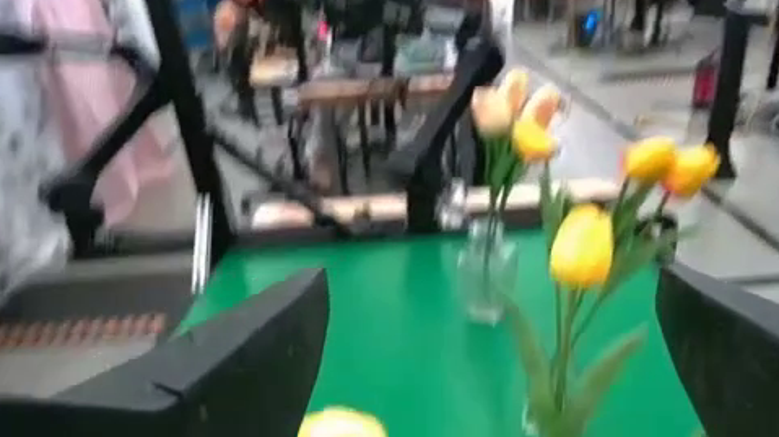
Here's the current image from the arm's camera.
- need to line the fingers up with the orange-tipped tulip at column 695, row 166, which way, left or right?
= right
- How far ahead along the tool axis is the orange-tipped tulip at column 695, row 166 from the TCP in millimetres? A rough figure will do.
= 285
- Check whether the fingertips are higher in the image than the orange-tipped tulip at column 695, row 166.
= no
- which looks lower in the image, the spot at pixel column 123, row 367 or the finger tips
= the spot at pixel column 123, row 367
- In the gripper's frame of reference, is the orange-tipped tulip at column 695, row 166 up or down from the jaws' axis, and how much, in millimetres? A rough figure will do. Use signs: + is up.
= -55
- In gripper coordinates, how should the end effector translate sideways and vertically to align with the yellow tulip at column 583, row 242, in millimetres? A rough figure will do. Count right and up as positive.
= +68, -65
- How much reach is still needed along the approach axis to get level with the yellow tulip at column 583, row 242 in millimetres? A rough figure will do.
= 168
